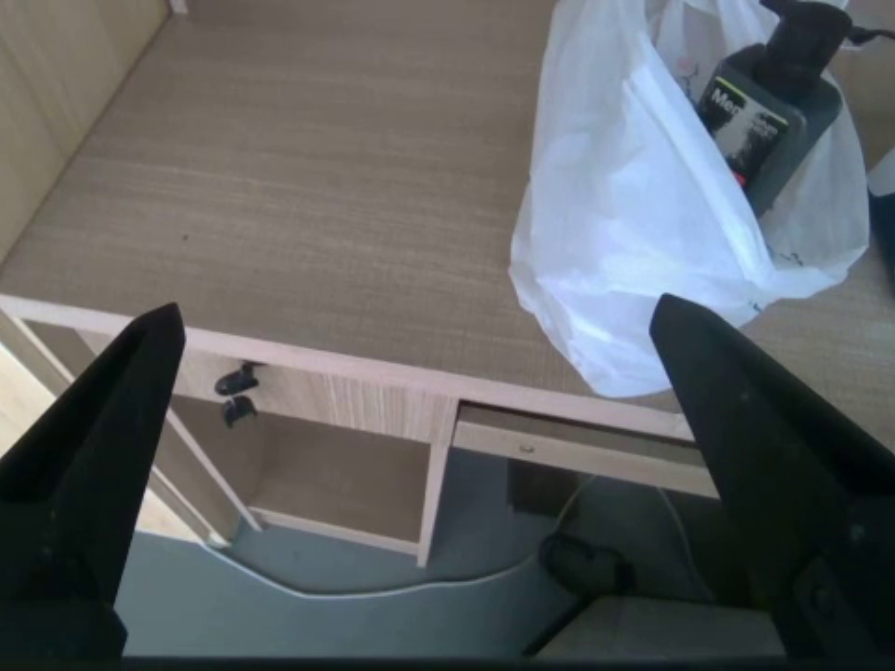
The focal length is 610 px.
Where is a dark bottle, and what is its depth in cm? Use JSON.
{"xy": [771, 105], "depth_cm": 32.2}
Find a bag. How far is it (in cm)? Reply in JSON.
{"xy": [638, 230], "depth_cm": 26.0}
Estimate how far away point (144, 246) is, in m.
0.389
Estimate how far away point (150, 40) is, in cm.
49.9
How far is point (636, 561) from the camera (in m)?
0.883
